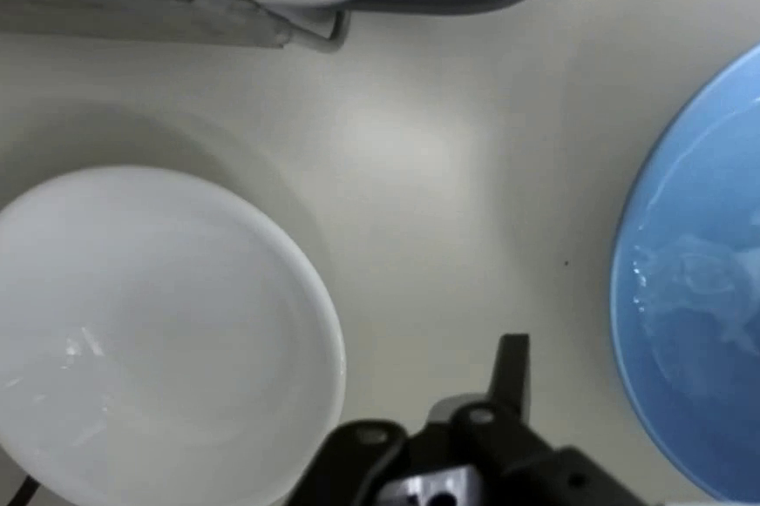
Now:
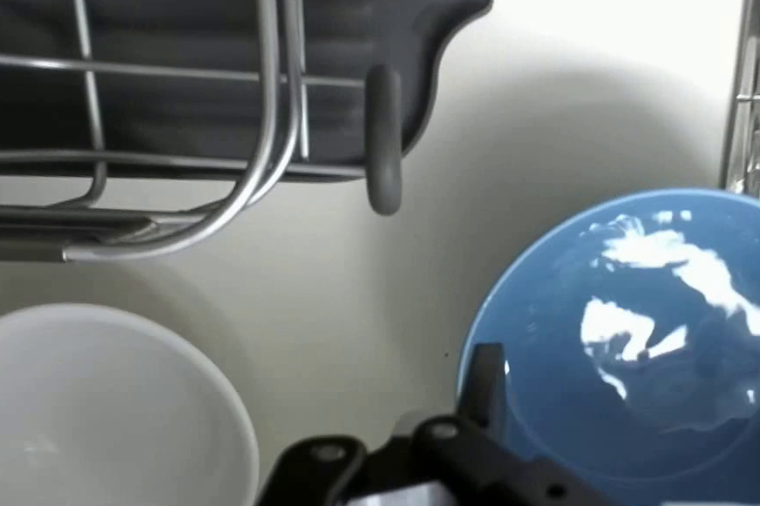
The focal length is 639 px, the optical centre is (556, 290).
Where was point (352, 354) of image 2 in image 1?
[459, 265]
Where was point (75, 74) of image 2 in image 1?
out of view
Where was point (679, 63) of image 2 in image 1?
out of view
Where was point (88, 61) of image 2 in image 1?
out of view
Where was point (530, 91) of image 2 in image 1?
out of view
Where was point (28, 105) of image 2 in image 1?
out of view
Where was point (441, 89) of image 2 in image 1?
out of view
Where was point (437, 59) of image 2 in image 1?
out of view
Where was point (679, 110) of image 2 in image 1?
out of view
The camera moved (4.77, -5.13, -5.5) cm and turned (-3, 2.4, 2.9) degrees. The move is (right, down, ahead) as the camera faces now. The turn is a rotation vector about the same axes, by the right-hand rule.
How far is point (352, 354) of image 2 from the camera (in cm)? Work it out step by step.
In image 1: (459, 265)
Lens distortion: small
Without the rotation = (459, 265) rotated by (3, -2.4, -2.9) degrees = (429, 237)
Parallax in y = 237 - 354 = -117 px
Pixels from centre = 237 - 290 = -53 px
Depth = (focal length * move down - pixels from centre * move ahead) / parallax = (639 * (-5.13) - (-53) * (-5.5)) / (-117) = (-3278.07 - 291.5) / (-117) = -3569.57 / (-117) = 30.5 cm
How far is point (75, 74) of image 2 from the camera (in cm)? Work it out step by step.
In image 1: out of view, so can't triangulate
Estimated depth: about 22.4 cm
